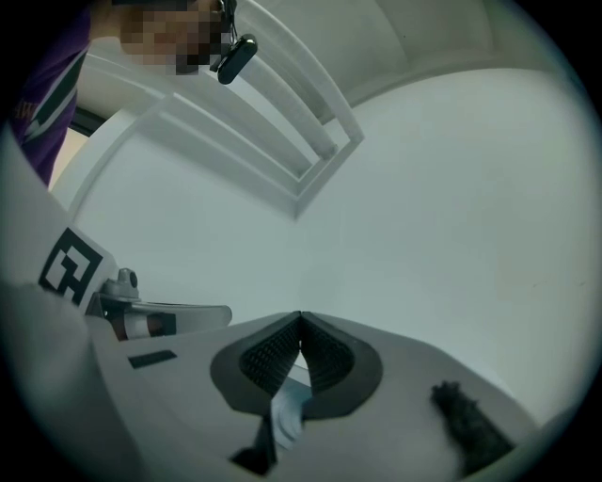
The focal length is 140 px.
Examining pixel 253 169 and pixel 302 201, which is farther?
pixel 302 201

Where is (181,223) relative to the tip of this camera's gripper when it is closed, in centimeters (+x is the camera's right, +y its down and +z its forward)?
(-41.2, -11.5, 29.5)

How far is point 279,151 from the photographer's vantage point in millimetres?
842

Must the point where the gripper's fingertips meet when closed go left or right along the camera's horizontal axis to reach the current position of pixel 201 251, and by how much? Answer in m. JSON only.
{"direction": "left", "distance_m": 0.350}

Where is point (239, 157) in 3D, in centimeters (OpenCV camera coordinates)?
(-32.6, -43.6, 64.0)

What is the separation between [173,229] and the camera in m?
0.379

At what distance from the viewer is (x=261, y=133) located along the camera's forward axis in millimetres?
720

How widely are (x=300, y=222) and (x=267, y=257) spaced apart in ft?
0.964

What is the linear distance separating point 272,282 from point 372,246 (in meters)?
0.469

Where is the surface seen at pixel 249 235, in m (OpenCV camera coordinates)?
(-0.235, -0.026, 0.612)

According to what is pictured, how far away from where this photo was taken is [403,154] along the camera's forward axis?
1.702 feet

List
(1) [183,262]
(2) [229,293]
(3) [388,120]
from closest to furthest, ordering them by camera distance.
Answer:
1. (1) [183,262]
2. (2) [229,293]
3. (3) [388,120]

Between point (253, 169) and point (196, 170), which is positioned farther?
point (253, 169)

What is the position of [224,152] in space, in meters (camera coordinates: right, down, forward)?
(-0.379, -0.435, 0.573)

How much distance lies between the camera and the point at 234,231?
22.08 inches

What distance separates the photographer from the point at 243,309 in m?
0.512

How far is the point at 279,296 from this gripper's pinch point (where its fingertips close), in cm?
60.9

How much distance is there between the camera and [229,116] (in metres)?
0.588

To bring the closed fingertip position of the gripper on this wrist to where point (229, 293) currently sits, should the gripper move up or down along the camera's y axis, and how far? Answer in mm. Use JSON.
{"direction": "down", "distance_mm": 144}

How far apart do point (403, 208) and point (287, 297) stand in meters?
0.655

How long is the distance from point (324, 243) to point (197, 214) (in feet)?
1.822

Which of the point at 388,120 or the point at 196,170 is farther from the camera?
the point at 388,120

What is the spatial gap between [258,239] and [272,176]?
0.416 m

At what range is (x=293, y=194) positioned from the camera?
0.921 m

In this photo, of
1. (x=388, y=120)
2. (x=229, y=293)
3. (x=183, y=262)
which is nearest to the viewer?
(x=183, y=262)

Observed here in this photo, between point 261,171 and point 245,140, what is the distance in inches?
8.56

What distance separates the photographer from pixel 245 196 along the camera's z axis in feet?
2.071
